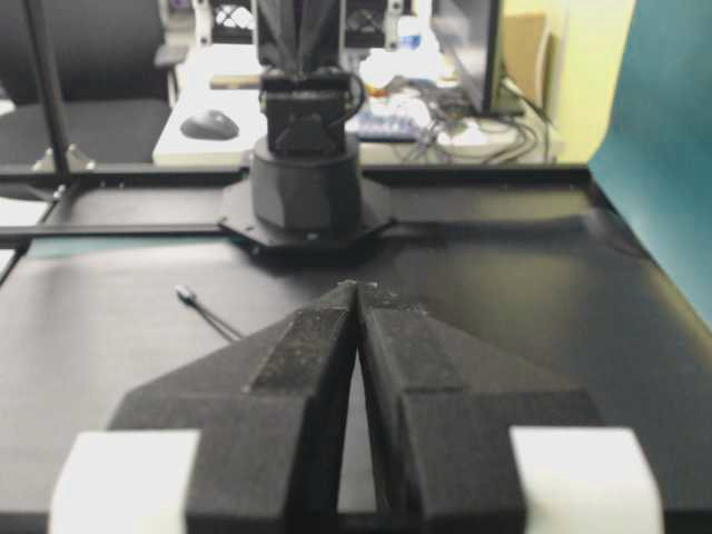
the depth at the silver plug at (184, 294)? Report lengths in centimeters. About 59 centimeters.
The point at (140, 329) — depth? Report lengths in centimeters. Roughly 56 centimeters from the viewpoint.
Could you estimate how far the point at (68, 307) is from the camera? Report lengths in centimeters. Roughly 58 centimeters from the viewpoint.
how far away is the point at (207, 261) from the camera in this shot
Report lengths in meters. Roughly 0.64 meters.
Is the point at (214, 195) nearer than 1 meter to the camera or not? yes
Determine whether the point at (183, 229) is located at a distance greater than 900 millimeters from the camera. no
